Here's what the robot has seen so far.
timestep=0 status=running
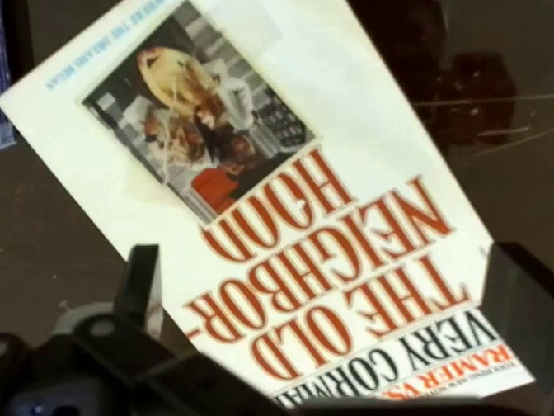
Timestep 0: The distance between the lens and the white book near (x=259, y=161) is 188 mm.
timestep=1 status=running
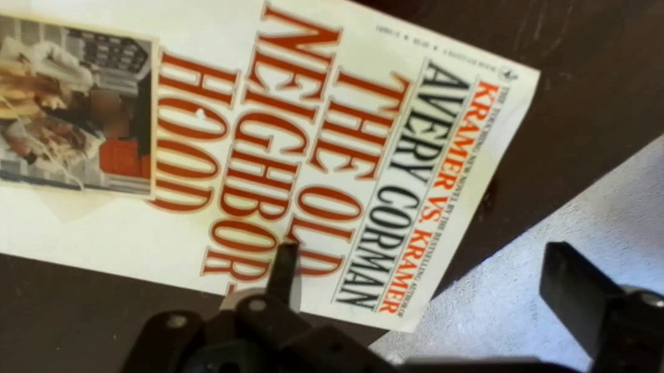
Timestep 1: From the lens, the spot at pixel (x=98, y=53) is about 125 mm away.
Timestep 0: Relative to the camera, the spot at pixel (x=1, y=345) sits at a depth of 104 mm.
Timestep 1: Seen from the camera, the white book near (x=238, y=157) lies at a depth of 139 mm.
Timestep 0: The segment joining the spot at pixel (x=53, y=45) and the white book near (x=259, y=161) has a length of 82 mm.
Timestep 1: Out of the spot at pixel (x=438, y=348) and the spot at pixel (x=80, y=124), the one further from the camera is the spot at pixel (x=438, y=348).
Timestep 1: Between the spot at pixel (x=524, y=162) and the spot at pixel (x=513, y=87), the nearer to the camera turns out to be the spot at pixel (x=513, y=87).
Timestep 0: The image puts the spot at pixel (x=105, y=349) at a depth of 107 mm.
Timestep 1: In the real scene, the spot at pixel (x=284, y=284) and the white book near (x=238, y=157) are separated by 41 mm, point to point.
